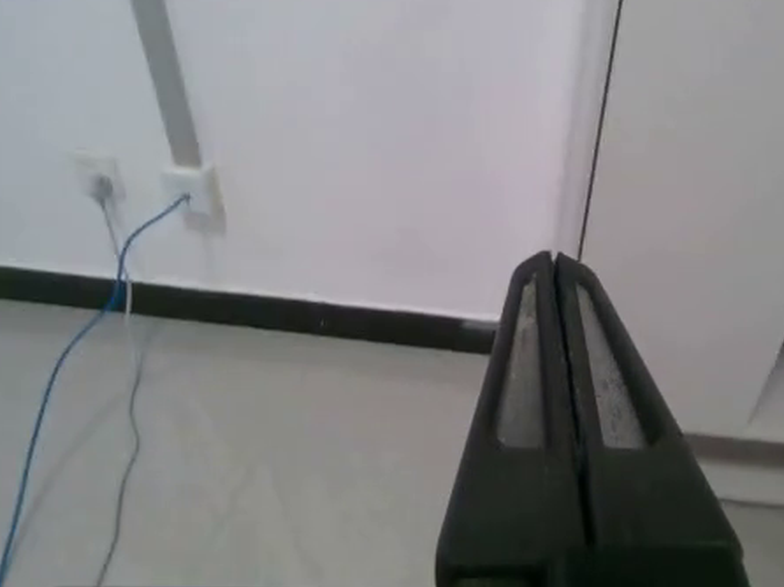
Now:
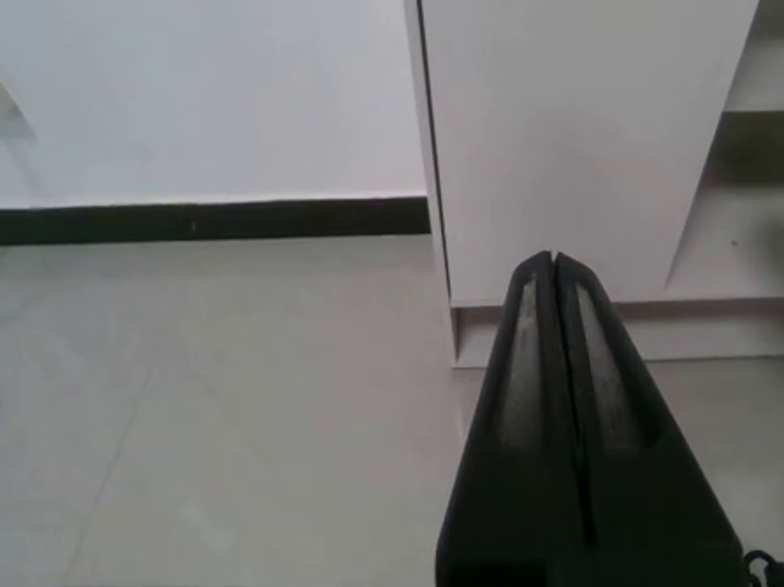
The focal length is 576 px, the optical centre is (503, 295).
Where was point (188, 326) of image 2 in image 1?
[308, 406]
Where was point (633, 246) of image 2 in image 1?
[726, 385]
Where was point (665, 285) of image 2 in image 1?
[747, 423]
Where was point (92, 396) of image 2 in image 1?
[218, 455]
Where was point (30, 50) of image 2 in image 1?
[252, 169]
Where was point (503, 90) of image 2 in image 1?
[645, 244]
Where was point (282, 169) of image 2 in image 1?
[414, 284]
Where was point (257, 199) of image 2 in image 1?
[386, 306]
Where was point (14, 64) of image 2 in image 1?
[236, 178]
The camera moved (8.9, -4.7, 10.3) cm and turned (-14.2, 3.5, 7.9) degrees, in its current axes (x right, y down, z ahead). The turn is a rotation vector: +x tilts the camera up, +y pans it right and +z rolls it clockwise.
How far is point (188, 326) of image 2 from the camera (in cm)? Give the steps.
Same point in image 1: (308, 406)
Lens distortion: small
Corrected for the turn = (308, 406) rotated by (14.2, -3.5, -7.9) degrees = (280, 291)
Shift in x = 280 - 188 = 92 px
Pixels from centre = 280 - 503 = -223 px
Depth = (focal length * move right - pixels from centre * move ahead) / shift = (576 * 8.9 - (-223) * 10.3) / 92 = (5126.4 - (-2296.9)) / 92 = 7423.3 / 92 = 80.7 cm
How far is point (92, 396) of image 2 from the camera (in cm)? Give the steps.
Same point in image 1: (218, 455)
Lens distortion: small
Corrected for the turn = (218, 455) rotated by (14.2, -3.5, -7.9) degrees = (202, 350)
Shift in x = 202 - 92 = 110 px
Pixels from centre = 202 - 503 = -301 px
Depth = (focal length * move right - pixels from centre * move ahead) / shift = (576 * 8.9 - (-301) * 10.3) / 110 = (5126.4 - (-3100.3)) / 110 = 8226.7 / 110 = 74.8 cm
